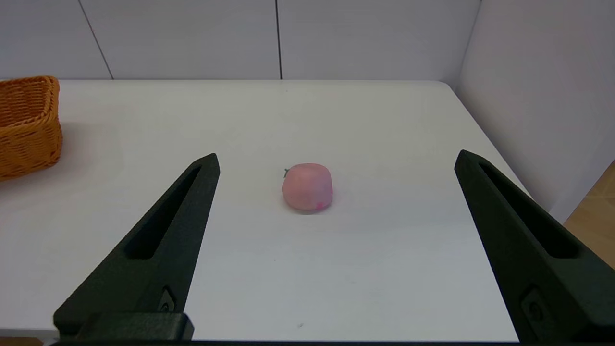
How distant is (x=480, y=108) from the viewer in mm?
577

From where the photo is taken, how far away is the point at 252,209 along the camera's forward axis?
0.404 m

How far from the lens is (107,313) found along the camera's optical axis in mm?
62

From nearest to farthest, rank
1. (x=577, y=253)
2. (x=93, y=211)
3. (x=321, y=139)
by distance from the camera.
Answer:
(x=577, y=253) → (x=93, y=211) → (x=321, y=139)

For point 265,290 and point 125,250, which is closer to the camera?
point 125,250

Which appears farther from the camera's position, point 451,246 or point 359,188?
point 359,188

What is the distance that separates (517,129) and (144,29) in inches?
28.57

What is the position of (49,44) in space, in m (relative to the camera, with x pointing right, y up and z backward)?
(-0.515, 0.311, -0.656)

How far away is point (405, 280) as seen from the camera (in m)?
0.323

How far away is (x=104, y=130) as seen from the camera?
0.550 metres

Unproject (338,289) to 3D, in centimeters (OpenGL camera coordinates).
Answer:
(6.0, -10.9, -31.8)

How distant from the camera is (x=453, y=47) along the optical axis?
24.28 inches

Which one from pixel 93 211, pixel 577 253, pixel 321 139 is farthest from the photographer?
pixel 321 139

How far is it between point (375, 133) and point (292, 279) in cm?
31.2

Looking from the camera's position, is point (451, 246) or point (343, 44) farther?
point (343, 44)

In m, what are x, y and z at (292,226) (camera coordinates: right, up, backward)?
(0.016, -0.052, -0.381)

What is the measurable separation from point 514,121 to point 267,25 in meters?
0.481

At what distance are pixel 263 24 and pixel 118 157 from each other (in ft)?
1.241

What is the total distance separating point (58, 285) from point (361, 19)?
25.66 inches

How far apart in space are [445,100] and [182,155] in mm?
530

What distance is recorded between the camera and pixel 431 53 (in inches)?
24.71

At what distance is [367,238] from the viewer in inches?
14.36

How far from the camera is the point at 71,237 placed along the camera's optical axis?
1.224 ft
